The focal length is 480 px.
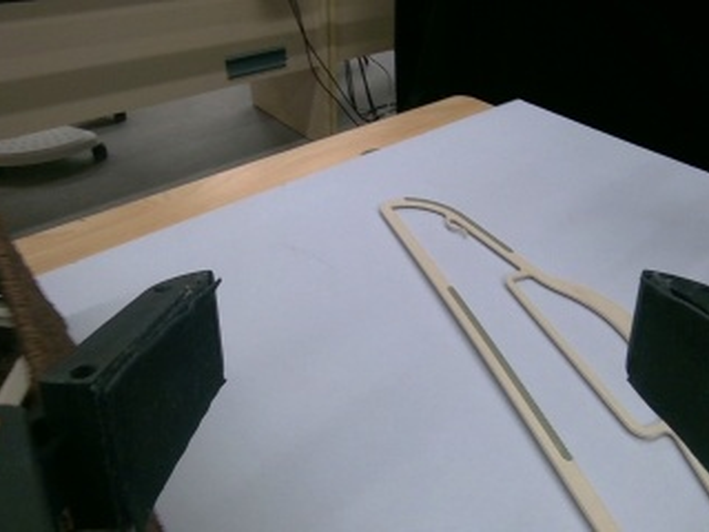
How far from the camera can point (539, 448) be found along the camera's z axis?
268 mm

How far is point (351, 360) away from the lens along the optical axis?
31.7 cm

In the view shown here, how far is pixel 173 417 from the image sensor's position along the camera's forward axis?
8.0 cm

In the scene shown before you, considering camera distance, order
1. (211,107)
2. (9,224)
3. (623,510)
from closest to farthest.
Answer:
(623,510), (9,224), (211,107)

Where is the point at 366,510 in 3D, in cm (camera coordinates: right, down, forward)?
(0.6, 12.4, 24.2)

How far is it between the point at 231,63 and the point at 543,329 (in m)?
1.39

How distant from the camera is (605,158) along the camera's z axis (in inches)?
21.51

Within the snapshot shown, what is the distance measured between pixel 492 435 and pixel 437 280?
133 millimetres

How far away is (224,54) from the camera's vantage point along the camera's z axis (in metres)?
1.43

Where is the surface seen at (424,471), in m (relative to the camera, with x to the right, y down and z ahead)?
(0.038, 0.111, 0.258)

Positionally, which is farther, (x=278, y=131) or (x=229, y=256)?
(x=278, y=131)

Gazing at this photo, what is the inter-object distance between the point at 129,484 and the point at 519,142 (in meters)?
0.58

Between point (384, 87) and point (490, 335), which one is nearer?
point (490, 335)

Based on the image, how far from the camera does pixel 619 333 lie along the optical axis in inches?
13.24

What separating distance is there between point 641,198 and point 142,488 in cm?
53.1

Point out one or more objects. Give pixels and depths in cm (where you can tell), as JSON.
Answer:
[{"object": "white worktop", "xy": [326, 333], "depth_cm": 33.6}, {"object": "cream hanger", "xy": [523, 333]}]

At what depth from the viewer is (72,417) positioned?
0.204 feet

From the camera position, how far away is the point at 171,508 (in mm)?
243
